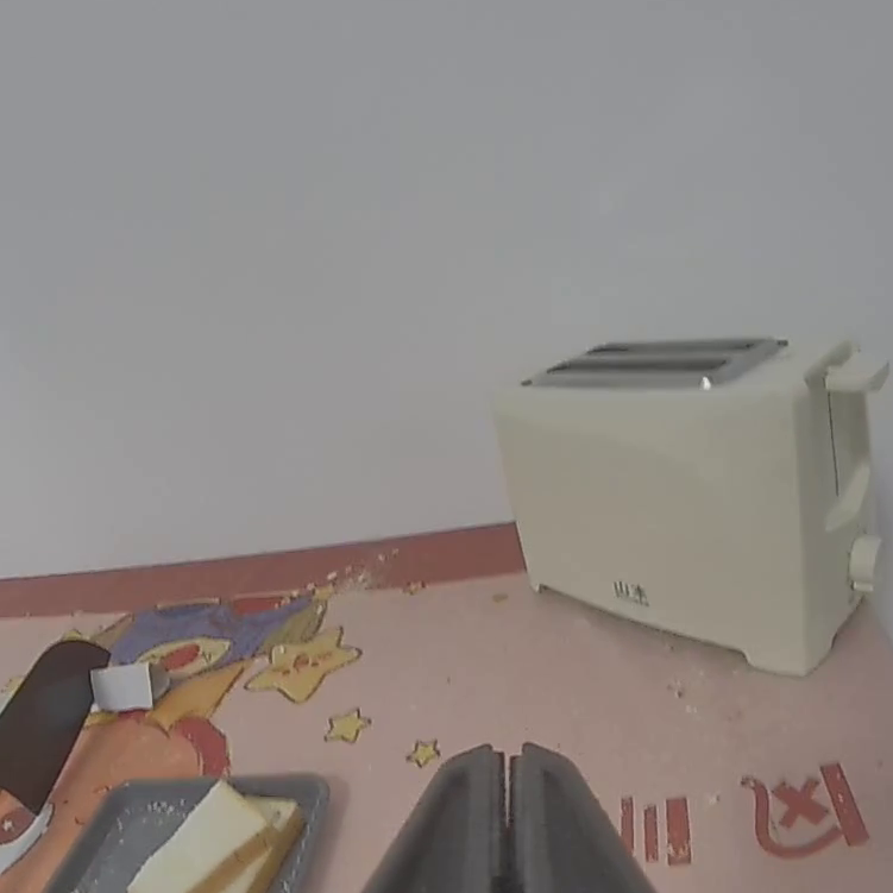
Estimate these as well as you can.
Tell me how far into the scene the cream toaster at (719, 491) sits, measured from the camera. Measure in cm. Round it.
30 centimeters

